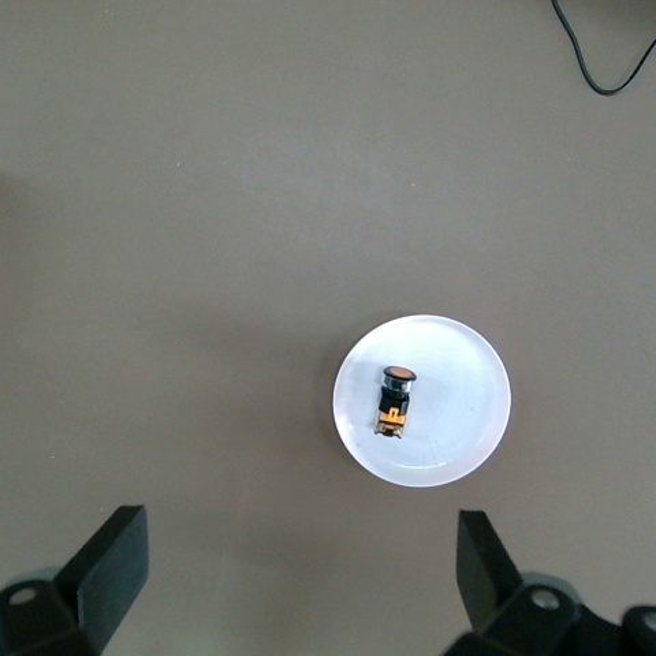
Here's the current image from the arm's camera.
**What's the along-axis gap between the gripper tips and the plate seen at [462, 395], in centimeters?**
39.3 cm

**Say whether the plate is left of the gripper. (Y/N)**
N

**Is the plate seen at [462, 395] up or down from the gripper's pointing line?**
down

